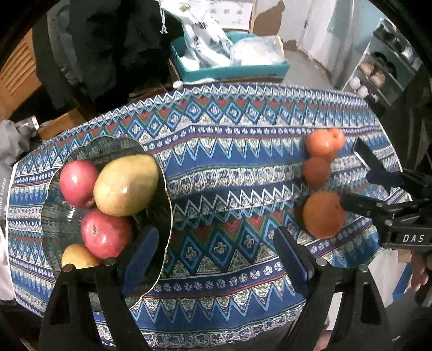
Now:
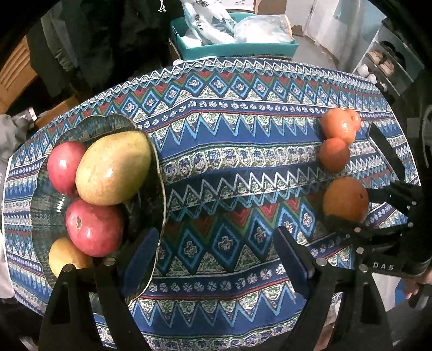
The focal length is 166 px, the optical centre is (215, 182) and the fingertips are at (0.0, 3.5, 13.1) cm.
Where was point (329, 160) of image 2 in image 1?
[311, 177]
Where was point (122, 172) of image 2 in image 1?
[136, 189]
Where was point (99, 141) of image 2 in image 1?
[115, 162]
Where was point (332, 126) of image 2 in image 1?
[315, 146]
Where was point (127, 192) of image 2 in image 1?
[140, 206]
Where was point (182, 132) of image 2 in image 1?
[183, 155]
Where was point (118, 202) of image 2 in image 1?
[131, 213]
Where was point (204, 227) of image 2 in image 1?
[202, 235]
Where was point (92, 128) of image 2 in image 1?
[101, 145]
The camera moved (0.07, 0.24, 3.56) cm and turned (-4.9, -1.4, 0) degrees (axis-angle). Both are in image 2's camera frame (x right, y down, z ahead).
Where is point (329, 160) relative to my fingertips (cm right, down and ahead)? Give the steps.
Match in image 1: (311, 177)
Lens distortion: too large to triangulate
Estimated depth ≈ 17.5 cm
Right of the camera ≈ 14.7 cm
Down from the camera ≈ -2.8 cm
Offset = (right, down, depth) - fingertips = (14.7, -2.8, 17.5) - (0.0, 3.5, 13.1) = (14.7, -6.3, 4.4) cm
If I closed now, would that point be between the fingertips? no
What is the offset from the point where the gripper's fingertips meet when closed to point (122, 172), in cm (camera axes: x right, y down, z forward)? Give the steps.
Match in image 1: (136, 189)
Lens distortion: too large to triangulate
Estimated depth ≈ 12.2 cm
Right of the camera ≈ -7.6 cm
Down from the camera ≈ -0.8 cm
Offset = (right, down, depth) - fingertips = (-7.6, -0.8, 12.2) - (0.0, 3.5, 13.1) = (-7.6, -4.3, -0.9) cm
If I closed now, would that point be between the fingertips? no
